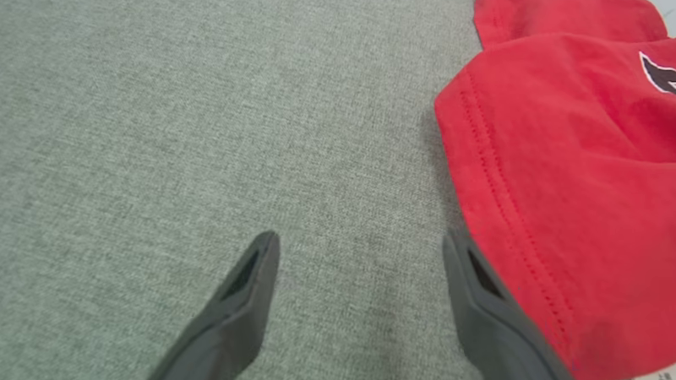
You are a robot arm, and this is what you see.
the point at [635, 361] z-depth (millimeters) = 116
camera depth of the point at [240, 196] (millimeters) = 143
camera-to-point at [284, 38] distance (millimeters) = 198
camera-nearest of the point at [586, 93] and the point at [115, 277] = point at [115, 277]
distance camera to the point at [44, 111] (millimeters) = 149
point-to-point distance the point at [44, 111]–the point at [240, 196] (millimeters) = 78
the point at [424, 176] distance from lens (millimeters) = 160
